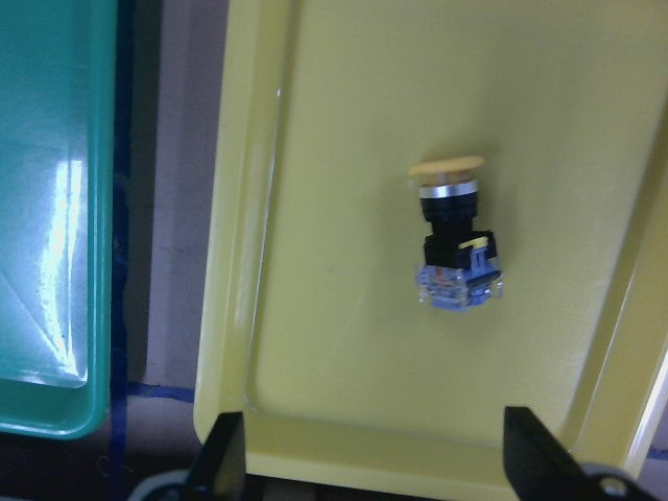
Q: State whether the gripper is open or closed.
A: Open
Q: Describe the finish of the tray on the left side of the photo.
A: Glossy, with bright reflections
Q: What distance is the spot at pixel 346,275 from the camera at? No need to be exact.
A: roughly 283 millimeters
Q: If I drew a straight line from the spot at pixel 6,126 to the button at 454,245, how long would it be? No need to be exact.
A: roughly 249 millimeters
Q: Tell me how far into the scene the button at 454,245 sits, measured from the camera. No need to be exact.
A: roughly 249 millimeters
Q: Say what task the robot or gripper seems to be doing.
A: Picking a part from a tray
